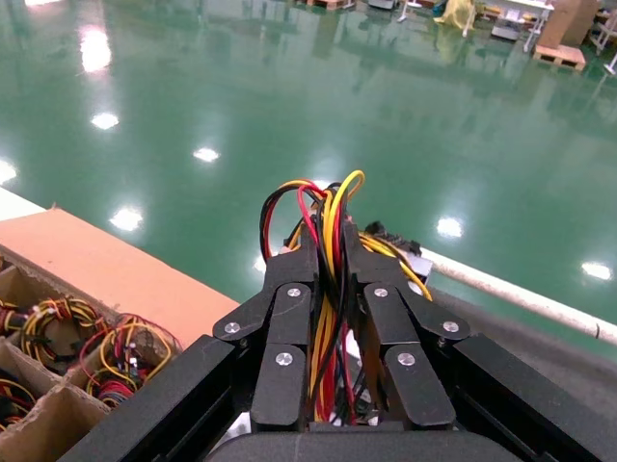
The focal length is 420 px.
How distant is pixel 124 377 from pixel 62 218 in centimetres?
33.3

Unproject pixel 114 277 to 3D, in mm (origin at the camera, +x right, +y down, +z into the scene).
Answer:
(-254, 61, 543)

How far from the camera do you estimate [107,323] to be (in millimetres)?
486

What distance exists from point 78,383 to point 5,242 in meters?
0.25

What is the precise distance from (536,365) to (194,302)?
19.08 inches

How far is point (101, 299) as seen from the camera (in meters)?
0.50

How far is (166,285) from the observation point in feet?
1.85

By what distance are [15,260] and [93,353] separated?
0.19 meters

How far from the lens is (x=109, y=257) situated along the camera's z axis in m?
0.58

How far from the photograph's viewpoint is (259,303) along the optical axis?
11.1cm

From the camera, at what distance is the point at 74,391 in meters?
0.41

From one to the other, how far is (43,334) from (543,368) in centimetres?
65.1

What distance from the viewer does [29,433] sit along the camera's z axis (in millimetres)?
388

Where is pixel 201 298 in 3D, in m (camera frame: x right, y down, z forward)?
(-0.143, 0.091, 0.559)

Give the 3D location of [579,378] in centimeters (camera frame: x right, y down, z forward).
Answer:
(37.9, 20.7, 58.6)

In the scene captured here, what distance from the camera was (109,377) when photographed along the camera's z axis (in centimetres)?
43.4

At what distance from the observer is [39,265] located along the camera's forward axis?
0.52 m
